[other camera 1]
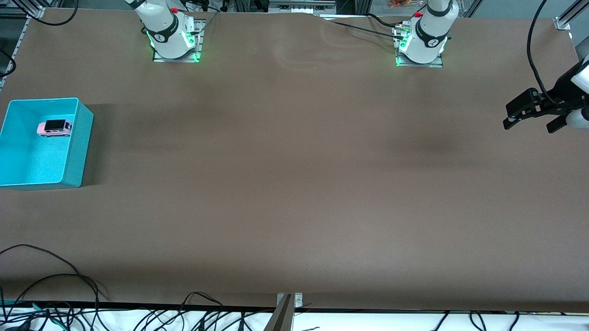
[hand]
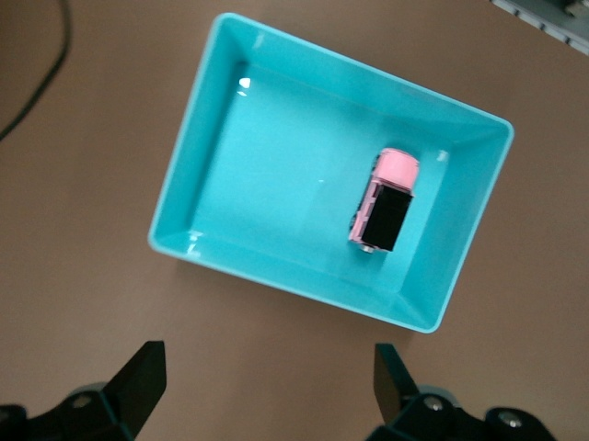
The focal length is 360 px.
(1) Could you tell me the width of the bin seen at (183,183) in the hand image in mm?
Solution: approx. 328 mm
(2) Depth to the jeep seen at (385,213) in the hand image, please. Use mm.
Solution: approx. 422 mm
